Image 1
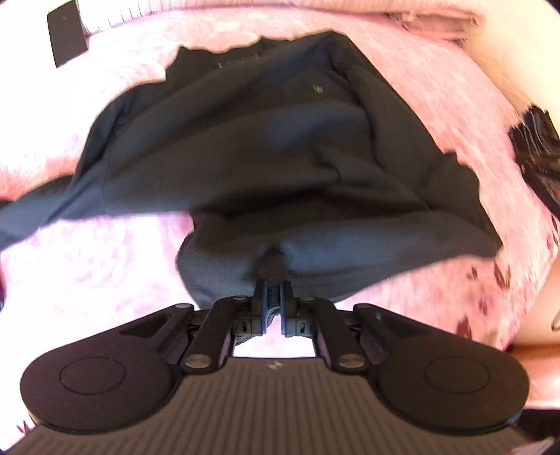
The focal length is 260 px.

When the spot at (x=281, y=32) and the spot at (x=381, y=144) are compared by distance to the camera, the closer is the spot at (x=381, y=144).
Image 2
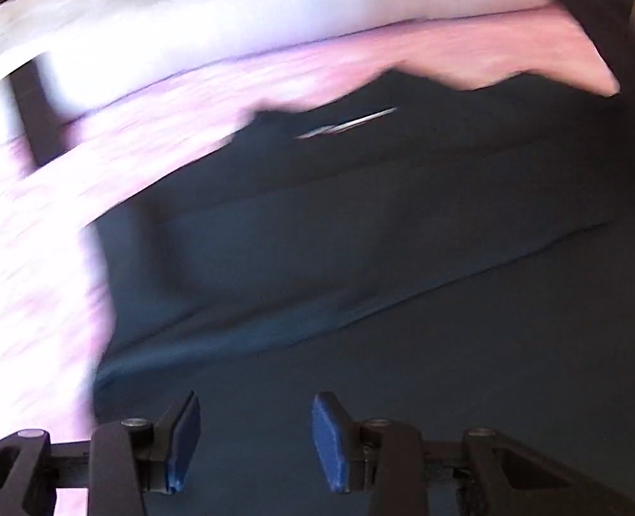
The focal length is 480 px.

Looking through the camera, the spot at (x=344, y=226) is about 346 mm away.
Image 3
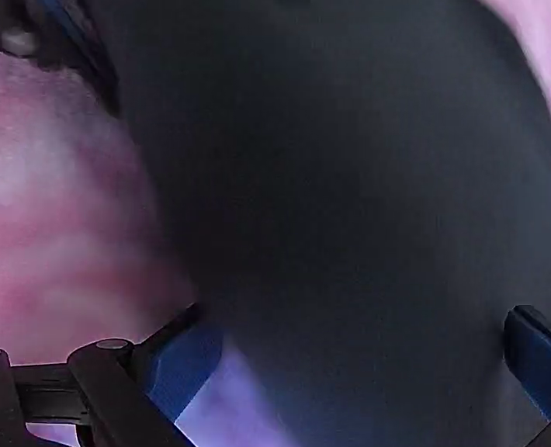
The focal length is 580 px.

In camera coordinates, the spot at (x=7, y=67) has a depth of 142 mm.
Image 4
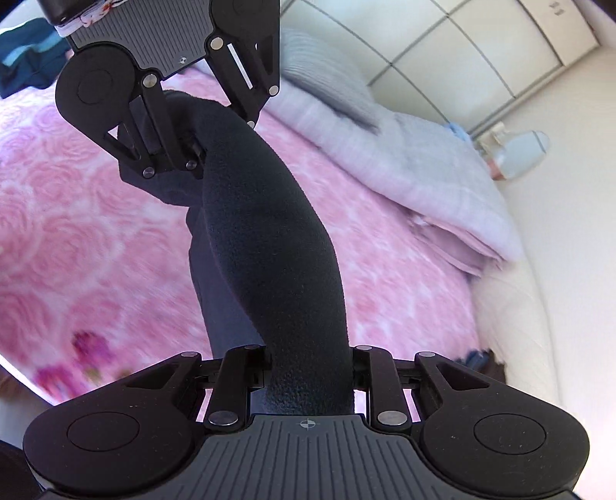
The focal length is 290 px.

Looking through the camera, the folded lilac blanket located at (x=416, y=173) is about 882 mm away.
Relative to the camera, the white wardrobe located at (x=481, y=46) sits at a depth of 1278 mm.
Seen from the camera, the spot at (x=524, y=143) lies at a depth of 1426 mm.
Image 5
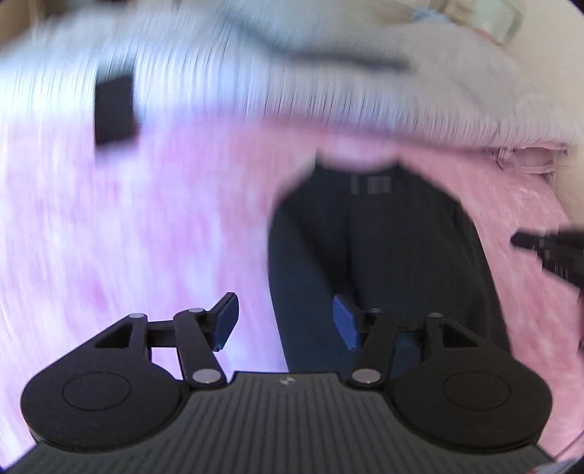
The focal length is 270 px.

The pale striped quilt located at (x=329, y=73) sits 401 mm from the camera.
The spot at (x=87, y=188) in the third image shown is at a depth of 147 mm.
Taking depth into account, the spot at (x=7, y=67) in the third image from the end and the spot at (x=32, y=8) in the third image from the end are 33 mm apart.
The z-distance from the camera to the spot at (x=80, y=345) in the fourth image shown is 259 mm.
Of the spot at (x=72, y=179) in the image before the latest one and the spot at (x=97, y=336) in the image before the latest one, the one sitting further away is the spot at (x=72, y=179) in the image before the latest one.
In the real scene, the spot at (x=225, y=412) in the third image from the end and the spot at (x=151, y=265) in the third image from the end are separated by 42 mm, point to point.
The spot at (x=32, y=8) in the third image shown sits 115 mm from the camera.
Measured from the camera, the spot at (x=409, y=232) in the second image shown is 331 mm away.
